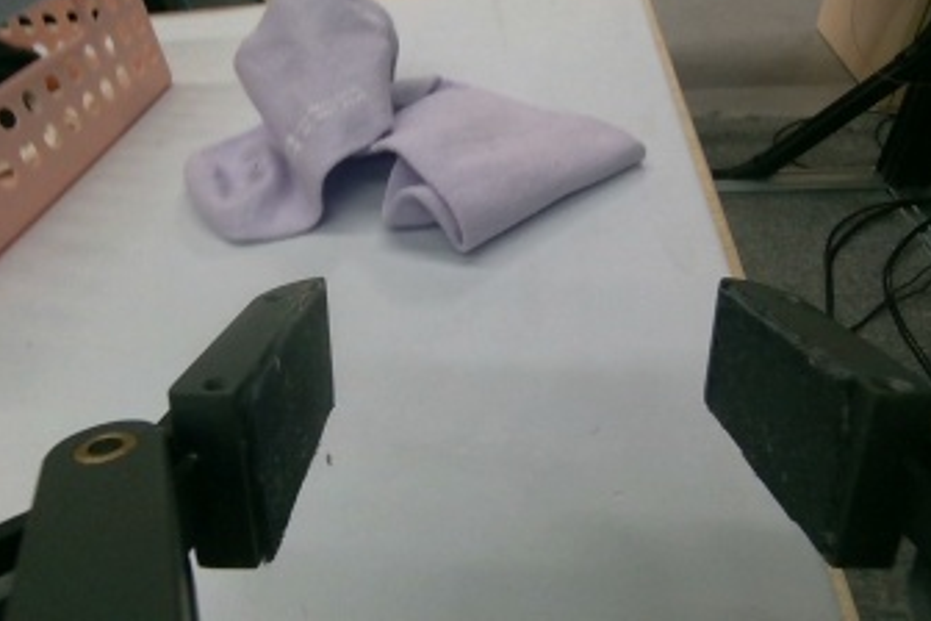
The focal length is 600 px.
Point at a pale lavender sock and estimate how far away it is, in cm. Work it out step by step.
Position in the image: (317, 56)
Opposite edges: (216, 231), (373, 3)
Size in the image = sqrt((373 - 216)^2 + (231 - 3)^2) = 277 px
True size: about 11.3 cm
Depth = focal length * true size / size in the image = 600 * 11.3 / 277 = 24.5 cm
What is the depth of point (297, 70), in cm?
22.3
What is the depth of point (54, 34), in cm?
32.8
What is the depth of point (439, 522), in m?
0.137
